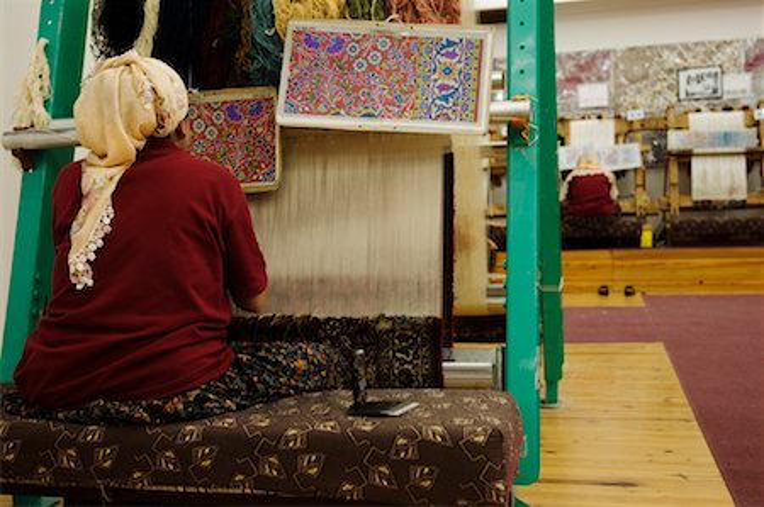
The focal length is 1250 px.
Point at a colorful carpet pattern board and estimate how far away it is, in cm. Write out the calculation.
Position in the image: (386, 77)
Endpoints: (282, 75), (489, 80)
Span in the image = sqrt((489 - 282)^2 + (80 - 75)^2) = 207 px
Actual span: about 62.5 cm
Distance from the camera = focal length * actual span / span in the image = 1250 * 62.5 / 207 = 377.4 cm
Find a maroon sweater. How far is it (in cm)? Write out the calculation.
Position in the image: (145, 285)
Endpoints: (63, 407), (223, 170)
Span in the image = sqrt((223 - 63)^2 + (407 - 170)^2) = 286 px
Actual span: about 73.5 cm
Distance from the camera = focal length * actual span / span in the image = 1250 * 73.5 / 286 = 321.2 cm
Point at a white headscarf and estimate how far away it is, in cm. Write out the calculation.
Position in the image: (117, 141)
Endpoints: (70, 278), (145, 56)
Span in the image = sqrt((145 - 70)^2 + (278 - 56)^2) = 234 px
Actual span: about 61.7 cm
Distance from the camera = focal length * actual span / span in the image = 1250 * 61.7 / 234 = 329.6 cm
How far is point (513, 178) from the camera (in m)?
3.61
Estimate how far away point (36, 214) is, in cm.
394.2
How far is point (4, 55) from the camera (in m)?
4.58
